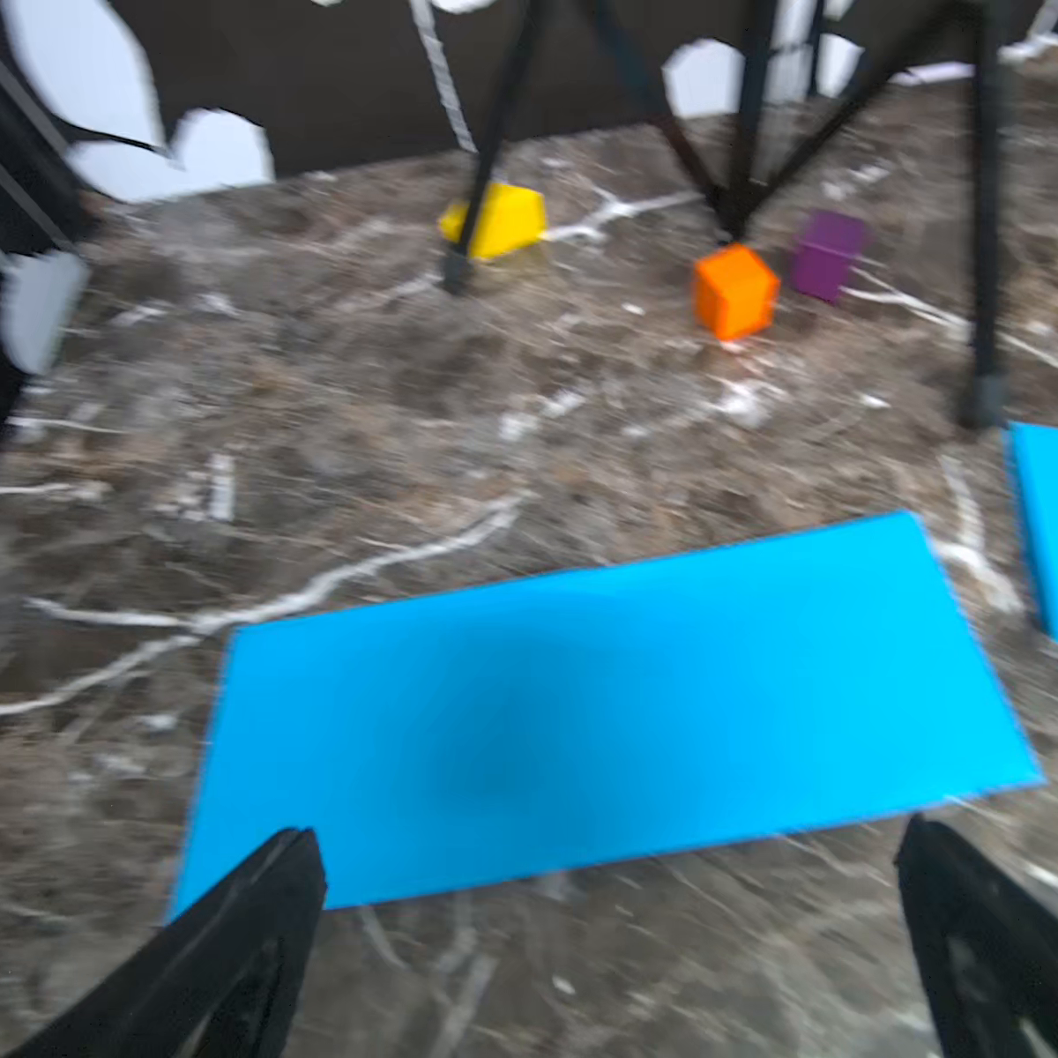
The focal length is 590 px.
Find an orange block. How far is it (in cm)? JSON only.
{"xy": [735, 288], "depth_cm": 30.0}
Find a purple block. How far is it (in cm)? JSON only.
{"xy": [830, 244], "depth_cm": 30.8}
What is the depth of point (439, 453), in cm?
30.3
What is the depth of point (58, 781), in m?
0.239
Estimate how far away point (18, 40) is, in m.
0.374
